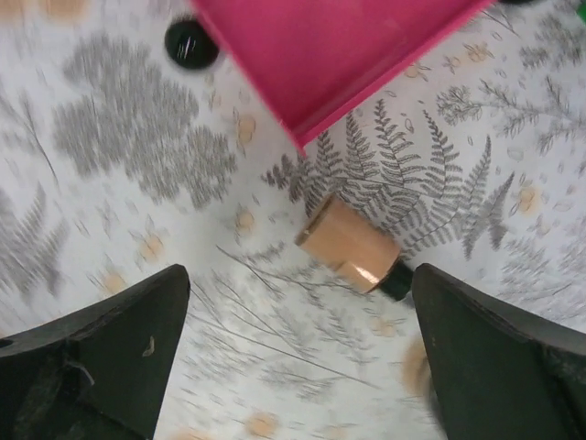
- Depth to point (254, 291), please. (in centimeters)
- About 25.4 centimeters.
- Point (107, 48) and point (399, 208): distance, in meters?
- They're about 0.211 meters apart.
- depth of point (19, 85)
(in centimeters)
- Close to 25.6 centimeters.
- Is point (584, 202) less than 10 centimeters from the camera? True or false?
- false
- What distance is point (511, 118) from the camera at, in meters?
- Estimated at 0.245 meters.
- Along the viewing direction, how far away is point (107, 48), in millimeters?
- Approximately 253 millimeters.
